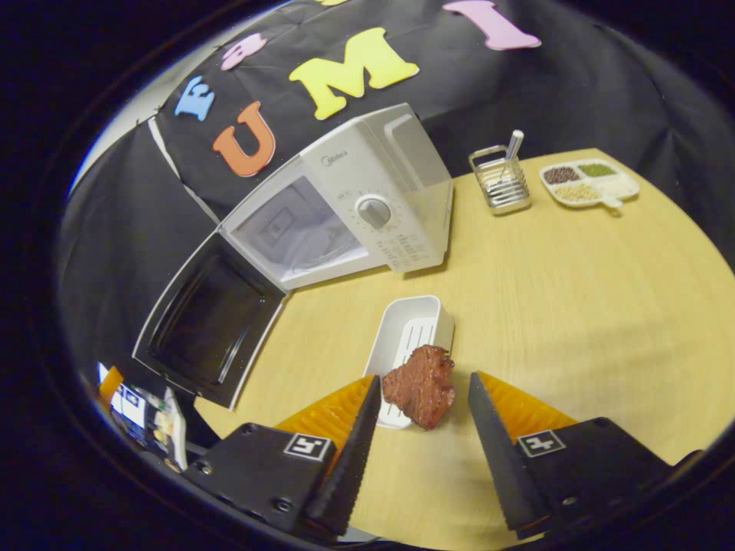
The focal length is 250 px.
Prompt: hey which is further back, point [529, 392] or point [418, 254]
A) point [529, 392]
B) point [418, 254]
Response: B) point [418, 254]

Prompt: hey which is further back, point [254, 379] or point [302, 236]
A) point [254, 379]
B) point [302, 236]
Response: B) point [302, 236]

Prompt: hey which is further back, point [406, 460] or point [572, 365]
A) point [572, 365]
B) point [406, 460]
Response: B) point [406, 460]

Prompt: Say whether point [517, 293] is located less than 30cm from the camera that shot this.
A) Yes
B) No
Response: A) Yes

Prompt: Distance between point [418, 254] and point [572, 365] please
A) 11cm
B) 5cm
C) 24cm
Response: C) 24cm

